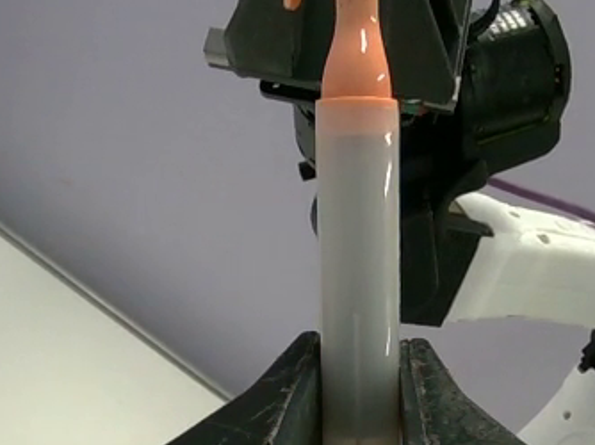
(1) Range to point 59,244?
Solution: 87.5 cm
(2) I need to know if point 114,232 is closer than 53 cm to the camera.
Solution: Nope
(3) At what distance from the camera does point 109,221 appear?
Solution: 85.5 cm
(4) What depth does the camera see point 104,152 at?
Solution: 84.2 cm
